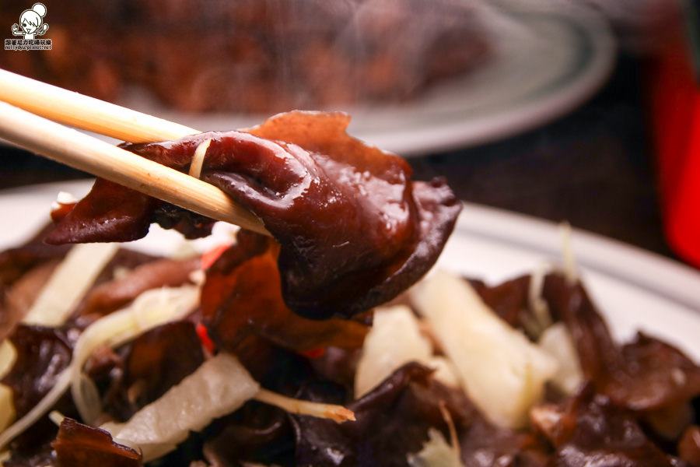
Which has more distance from the camera: the spot at pixel x=691, y=209 or the shredded white cabbage at pixel x=187, y=407? spot at pixel x=691, y=209
Measure the straight-line distance from the white cabbage strip at pixel x=485, y=349 to the white plate at pixel x=479, y=97. Answer in millimetres. Number only. 188
How far from the camera would you say the white cabbage strip at pixel x=485, y=349 is (millimetres)? Number only. 175
quick check: the spot at pixel x=0, y=203 or the white plate at pixel x=479, y=97 closer to cam? spot at pixel x=0, y=203
